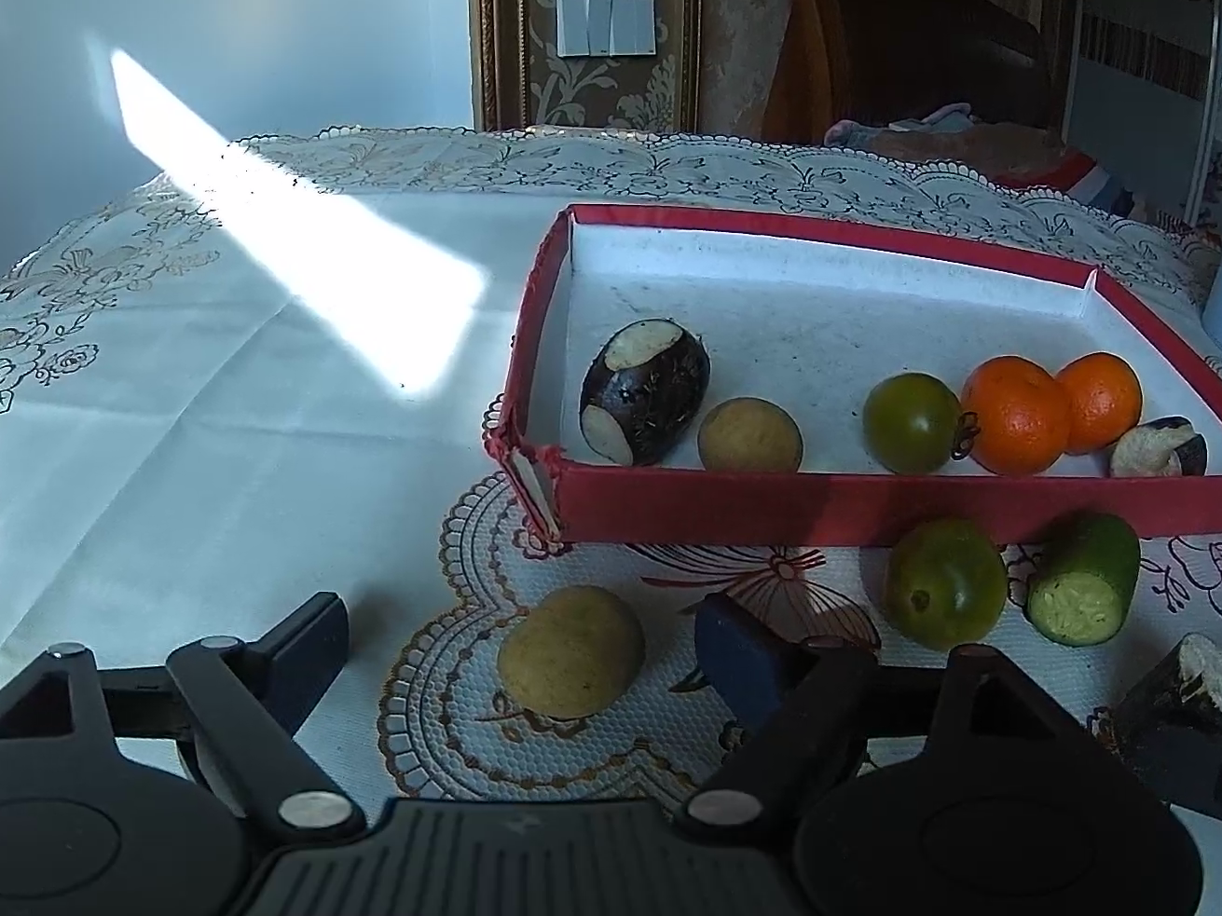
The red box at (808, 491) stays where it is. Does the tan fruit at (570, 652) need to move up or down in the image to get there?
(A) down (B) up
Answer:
(B)
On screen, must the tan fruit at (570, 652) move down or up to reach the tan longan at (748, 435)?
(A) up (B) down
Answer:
(A)
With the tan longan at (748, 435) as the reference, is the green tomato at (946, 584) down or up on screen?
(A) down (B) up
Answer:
(A)
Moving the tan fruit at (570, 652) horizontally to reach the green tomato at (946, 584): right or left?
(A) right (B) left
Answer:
(A)
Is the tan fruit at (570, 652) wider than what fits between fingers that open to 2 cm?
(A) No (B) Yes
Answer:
(B)
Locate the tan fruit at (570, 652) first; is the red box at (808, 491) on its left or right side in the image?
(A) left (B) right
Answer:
(B)
